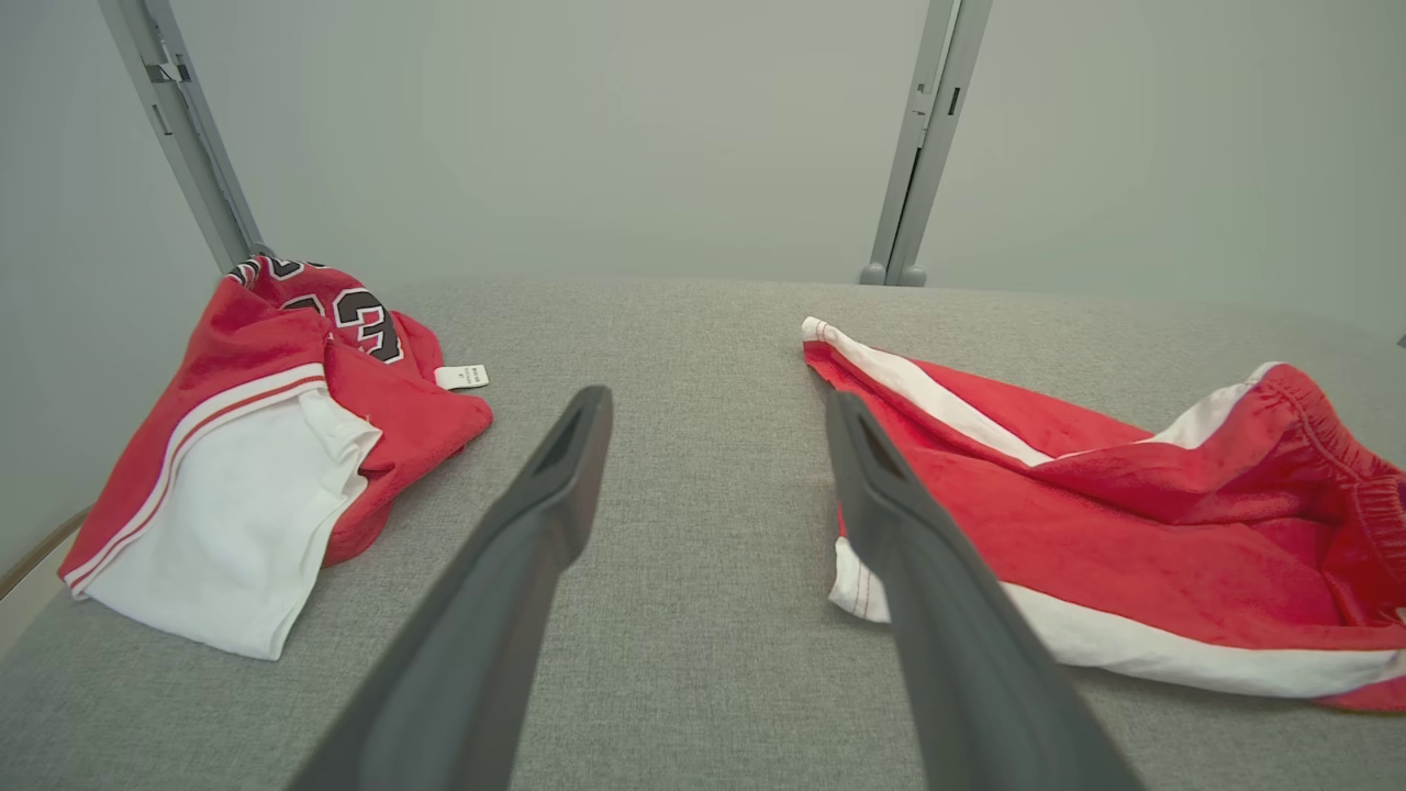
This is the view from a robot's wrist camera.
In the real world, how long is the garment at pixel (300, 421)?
~8.8 in
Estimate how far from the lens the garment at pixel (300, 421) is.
~10.7 in
